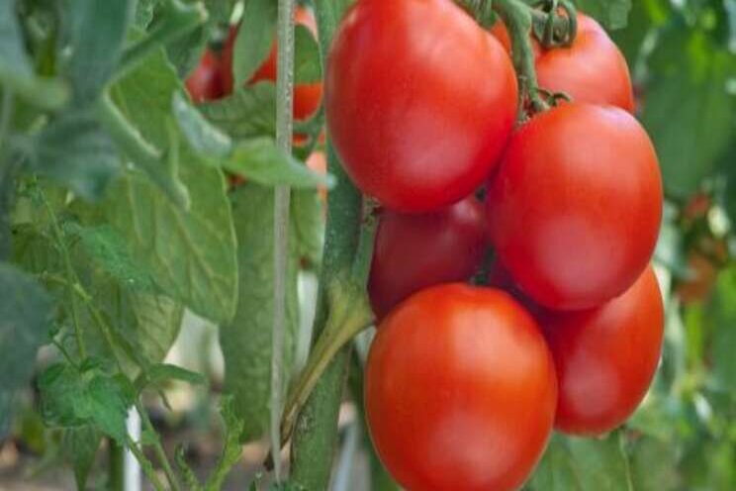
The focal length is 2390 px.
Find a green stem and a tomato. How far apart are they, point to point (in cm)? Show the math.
Green stem: at (68, 273), depth ≈ 93.1 cm
Tomato: at (576, 206), depth ≈ 90.6 cm
Offset in the image plane ≈ 19.7 cm
Depth offset = 93.1 - 90.6 = 2.5 cm
Straight-line distance = √(offset in the image plane² + depth offset²) = √(19.7² + 2.5²) = 19.9 cm
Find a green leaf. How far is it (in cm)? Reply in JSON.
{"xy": [164, 223], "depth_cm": 94.5}
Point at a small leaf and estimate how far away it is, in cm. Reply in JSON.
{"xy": [272, 165], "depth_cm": 74.3}
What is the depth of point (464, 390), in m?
0.900
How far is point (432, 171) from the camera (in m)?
0.906
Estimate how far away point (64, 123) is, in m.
0.702
